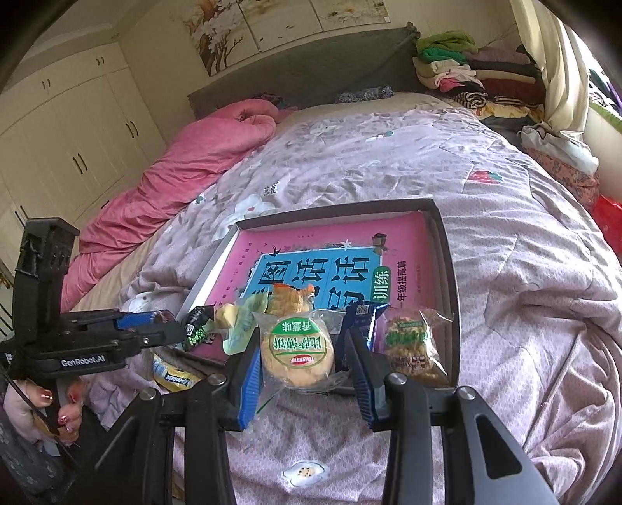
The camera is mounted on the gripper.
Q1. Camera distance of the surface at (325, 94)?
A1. Approx. 1528 millimetres.

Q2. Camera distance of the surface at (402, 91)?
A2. Approx. 1335 millimetres.

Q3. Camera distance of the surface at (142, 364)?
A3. Approx. 245 millimetres.

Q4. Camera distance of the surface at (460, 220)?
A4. Approx. 254 millimetres.

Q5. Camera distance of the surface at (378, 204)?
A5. Approx. 291 millimetres.

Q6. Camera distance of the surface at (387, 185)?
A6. Approx. 382 millimetres.

